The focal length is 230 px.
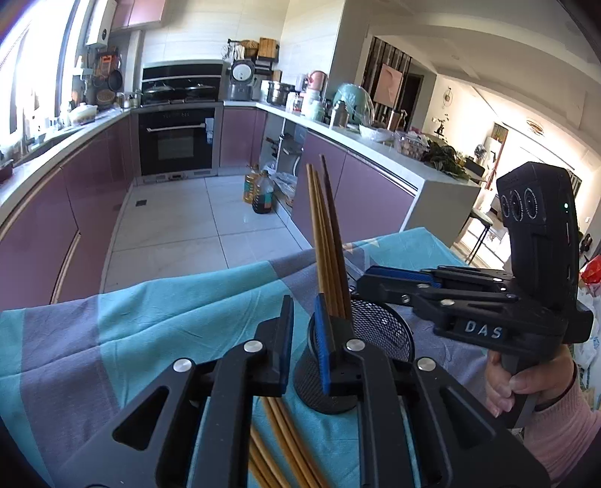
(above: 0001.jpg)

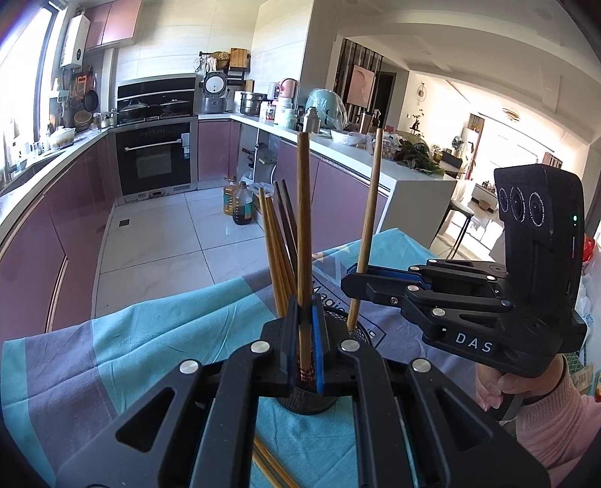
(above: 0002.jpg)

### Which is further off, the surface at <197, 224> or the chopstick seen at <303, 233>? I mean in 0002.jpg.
The surface at <197, 224>.

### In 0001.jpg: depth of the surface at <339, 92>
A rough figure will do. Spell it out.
One hundred forty-three centimetres.

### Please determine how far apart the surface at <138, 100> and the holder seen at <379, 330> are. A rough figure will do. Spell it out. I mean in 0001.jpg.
Two hundred sixty-six centimetres.

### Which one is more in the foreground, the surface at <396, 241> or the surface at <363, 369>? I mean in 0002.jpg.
The surface at <363, 369>.

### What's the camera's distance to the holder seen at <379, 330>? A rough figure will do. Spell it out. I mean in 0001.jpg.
Eighteen centimetres.

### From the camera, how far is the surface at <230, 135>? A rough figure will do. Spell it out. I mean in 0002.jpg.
Two hundred six centimetres.

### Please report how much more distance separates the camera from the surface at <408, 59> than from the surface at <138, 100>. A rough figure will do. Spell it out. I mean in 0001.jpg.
One hundred thirteen centimetres.

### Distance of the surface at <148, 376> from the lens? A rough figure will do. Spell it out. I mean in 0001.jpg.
Seventeen centimetres.

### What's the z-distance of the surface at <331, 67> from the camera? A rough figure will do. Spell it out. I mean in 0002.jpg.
Two hundred sixty-three centimetres.

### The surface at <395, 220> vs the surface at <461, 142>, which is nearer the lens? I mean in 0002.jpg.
The surface at <395, 220>.

